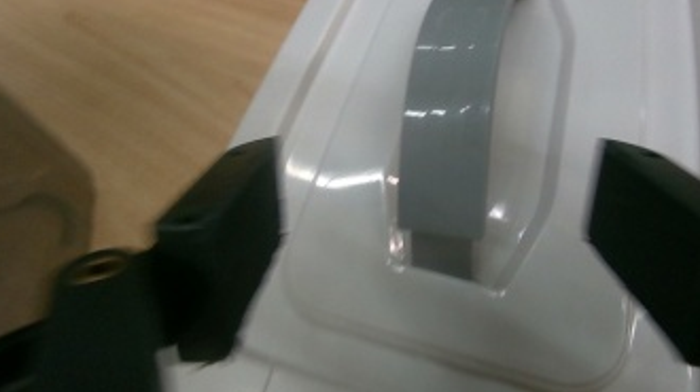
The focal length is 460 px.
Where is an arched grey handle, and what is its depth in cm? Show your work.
Position in the image: (450, 90)
Opposite edges: (405, 105), (490, 123)
Size in the image = √((490 - 405)² + (123 - 105)²) = 87 px
True size ≈ 2.3 cm
Distance = focal length × true size / size in the image = 460 × 2.3 / 87 = 12.2 cm
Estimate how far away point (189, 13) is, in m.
0.223
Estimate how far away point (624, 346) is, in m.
0.123
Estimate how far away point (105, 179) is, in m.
0.177
